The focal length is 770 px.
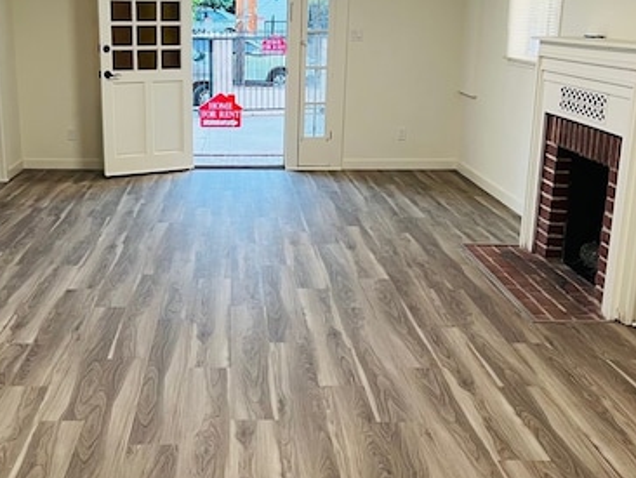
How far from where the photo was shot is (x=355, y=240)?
16.8 feet

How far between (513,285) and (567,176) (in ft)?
2.63

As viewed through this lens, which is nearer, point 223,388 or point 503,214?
point 223,388

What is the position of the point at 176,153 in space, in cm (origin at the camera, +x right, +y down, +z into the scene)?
(-132, -79, 704)

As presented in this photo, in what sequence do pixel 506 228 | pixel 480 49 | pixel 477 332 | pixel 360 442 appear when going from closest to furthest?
1. pixel 360 442
2. pixel 477 332
3. pixel 506 228
4. pixel 480 49

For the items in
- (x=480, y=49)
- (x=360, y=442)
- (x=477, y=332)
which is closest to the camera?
(x=360, y=442)

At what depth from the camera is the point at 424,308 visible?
3997 mm

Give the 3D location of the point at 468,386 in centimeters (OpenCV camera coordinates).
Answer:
(59, 59, 319)

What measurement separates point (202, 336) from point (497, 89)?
3856 millimetres

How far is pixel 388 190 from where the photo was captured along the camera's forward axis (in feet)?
21.6

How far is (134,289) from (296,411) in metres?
1.51

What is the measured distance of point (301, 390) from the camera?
3.08 m

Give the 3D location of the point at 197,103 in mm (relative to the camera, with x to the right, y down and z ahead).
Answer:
(-1921, -2158, 12057)

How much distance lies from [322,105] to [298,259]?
2.91 meters

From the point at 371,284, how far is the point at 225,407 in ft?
5.22

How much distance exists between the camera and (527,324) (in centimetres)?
385

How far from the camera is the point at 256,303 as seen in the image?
396cm

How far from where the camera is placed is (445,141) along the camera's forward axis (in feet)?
24.5

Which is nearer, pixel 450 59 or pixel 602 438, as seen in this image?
pixel 602 438

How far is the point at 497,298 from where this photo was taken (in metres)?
4.19

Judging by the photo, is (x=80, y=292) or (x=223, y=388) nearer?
(x=223, y=388)

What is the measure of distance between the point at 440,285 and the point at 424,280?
106 millimetres

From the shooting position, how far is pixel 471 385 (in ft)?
10.5
